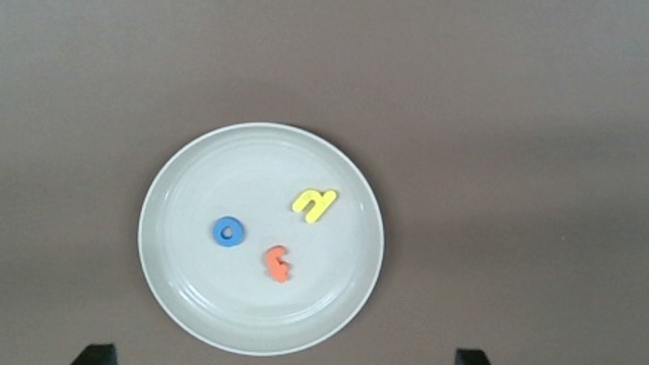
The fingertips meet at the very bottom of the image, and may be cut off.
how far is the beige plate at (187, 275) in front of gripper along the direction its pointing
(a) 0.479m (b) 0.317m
(b) 0.317m

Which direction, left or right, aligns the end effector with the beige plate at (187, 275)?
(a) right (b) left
(b) left

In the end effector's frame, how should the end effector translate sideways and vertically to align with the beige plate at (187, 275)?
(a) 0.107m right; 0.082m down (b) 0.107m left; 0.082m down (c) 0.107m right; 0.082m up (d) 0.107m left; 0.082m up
(b) 0.107m left; 0.082m down

